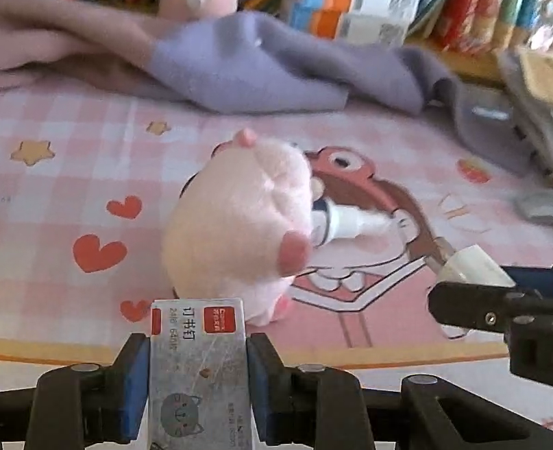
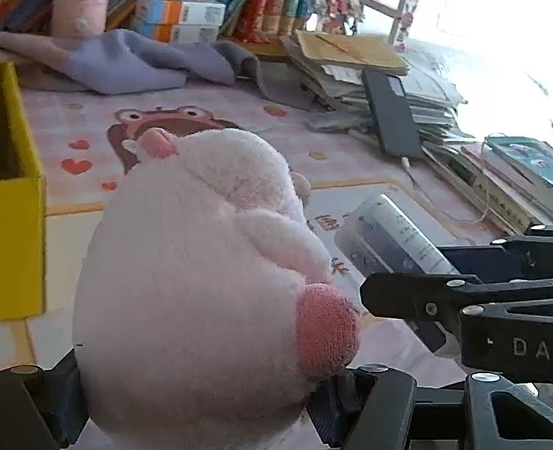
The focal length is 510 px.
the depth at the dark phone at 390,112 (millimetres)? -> About 760 millimeters.
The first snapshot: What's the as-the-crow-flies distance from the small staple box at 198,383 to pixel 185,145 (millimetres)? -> Estimated: 308 millimeters.
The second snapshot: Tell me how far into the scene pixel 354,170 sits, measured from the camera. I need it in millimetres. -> Close to 677 millimeters.
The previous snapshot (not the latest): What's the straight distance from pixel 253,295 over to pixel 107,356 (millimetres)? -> The distance is about 85 millimeters.
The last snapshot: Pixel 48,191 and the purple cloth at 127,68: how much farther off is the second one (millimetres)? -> by 210 millimeters
